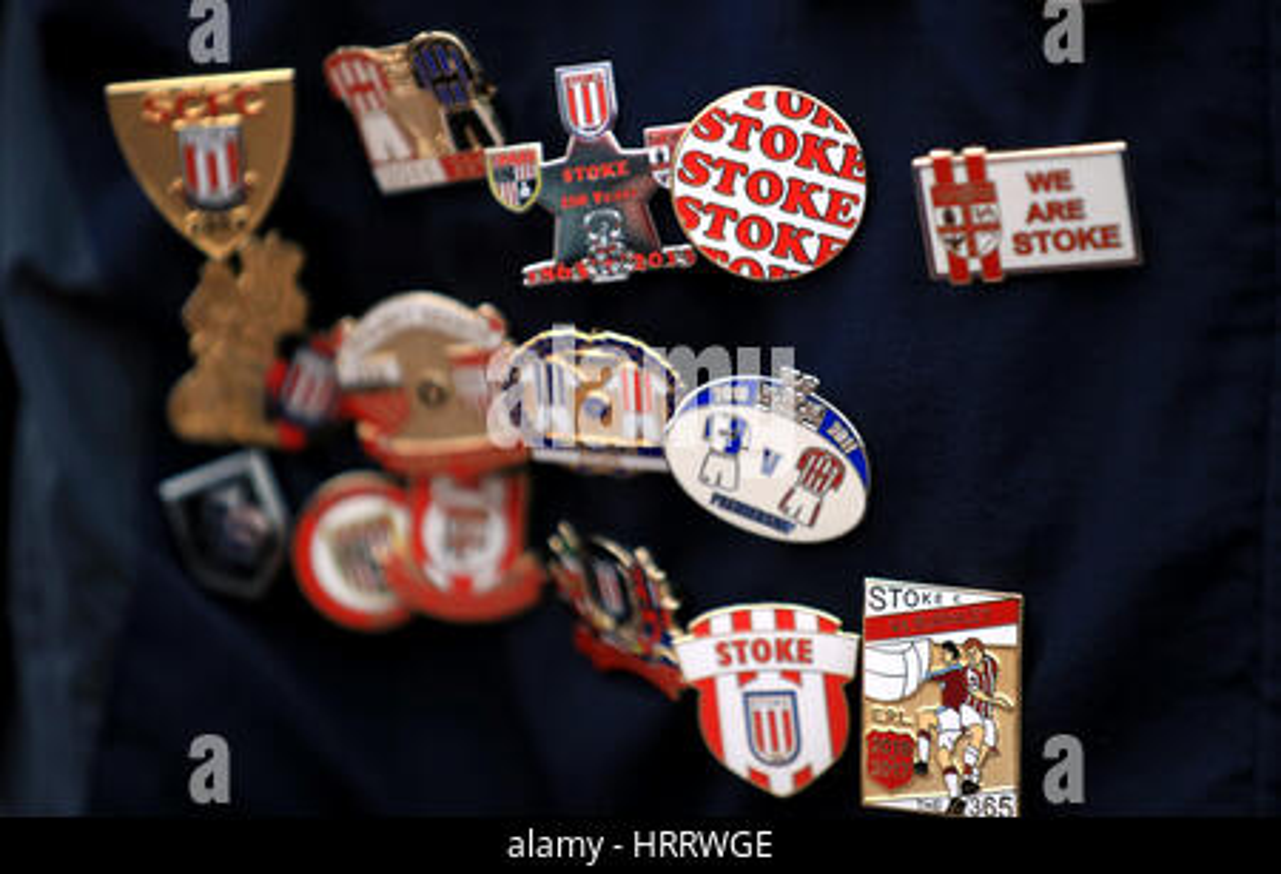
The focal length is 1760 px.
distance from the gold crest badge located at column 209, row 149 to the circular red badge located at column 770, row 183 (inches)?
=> about 3.2 inches
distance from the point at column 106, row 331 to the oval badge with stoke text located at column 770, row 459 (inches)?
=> about 4.5 inches
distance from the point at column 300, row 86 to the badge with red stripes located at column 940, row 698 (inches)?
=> about 4.8 inches
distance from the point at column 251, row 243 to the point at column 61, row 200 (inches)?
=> about 1.5 inches
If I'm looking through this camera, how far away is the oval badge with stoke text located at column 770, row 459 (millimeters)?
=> about 228 millimeters
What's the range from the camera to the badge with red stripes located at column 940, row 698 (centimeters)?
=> about 22.6 centimeters
